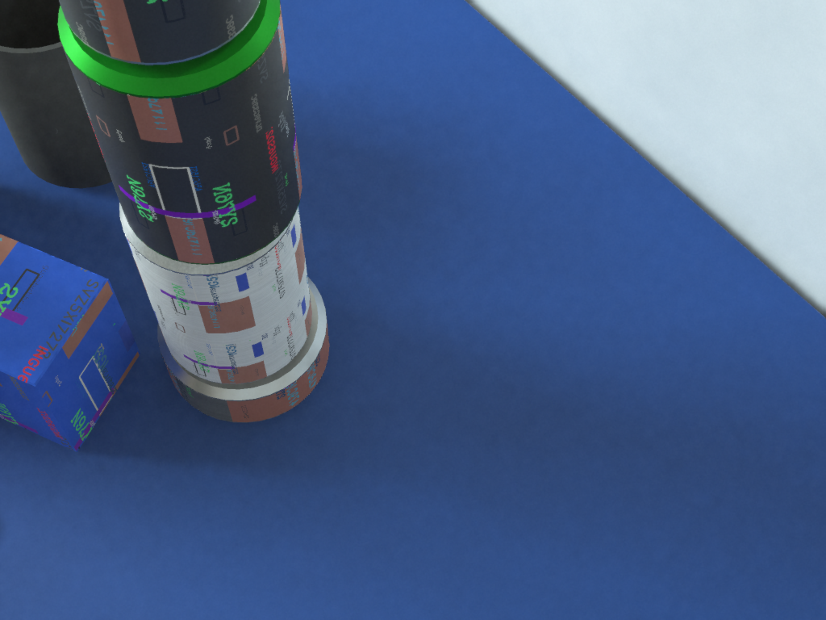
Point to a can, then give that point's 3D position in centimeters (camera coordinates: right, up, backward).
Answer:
[198, 141], at (-7.3, 5.7, -38.5)

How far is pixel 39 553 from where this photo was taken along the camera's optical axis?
54.6cm

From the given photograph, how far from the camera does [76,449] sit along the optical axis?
568mm

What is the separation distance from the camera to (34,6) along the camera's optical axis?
2.053 feet

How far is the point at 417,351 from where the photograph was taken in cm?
60.2

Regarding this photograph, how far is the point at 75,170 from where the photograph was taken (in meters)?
0.636

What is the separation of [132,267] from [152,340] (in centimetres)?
4.8

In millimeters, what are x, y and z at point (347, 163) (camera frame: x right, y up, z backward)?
(-38, 85, -662)

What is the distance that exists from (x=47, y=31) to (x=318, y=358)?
9.97 inches

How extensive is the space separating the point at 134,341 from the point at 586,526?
0.247m

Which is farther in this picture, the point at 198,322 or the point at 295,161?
the point at 198,322

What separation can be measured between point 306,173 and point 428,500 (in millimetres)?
210

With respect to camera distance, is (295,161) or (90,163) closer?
(295,161)

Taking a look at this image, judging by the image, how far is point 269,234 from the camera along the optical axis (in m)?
0.452

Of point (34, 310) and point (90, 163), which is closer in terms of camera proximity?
point (34, 310)

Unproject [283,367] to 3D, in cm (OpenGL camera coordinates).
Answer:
(-6.3, -2.8, -55.7)

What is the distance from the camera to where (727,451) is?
0.576m

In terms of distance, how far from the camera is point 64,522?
1.815 ft
